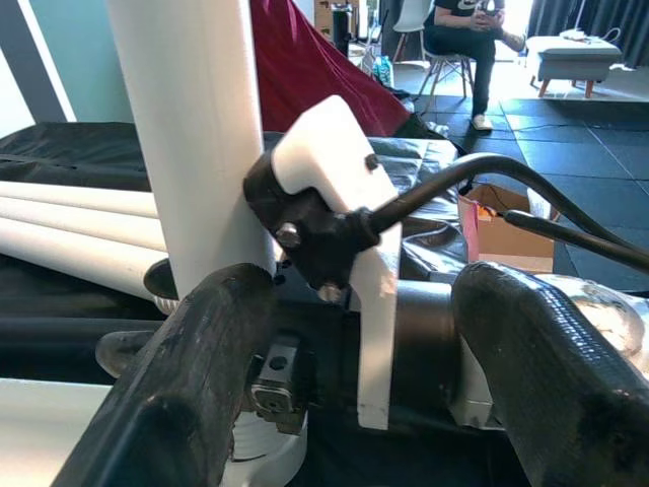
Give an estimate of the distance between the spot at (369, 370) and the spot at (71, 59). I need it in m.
0.993 m
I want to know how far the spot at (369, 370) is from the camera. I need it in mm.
126 mm
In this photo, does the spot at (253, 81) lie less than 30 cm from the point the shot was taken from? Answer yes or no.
yes
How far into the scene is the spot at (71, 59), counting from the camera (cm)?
83.7 cm
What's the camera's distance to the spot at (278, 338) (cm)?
13.1 cm
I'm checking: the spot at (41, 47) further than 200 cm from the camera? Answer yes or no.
no
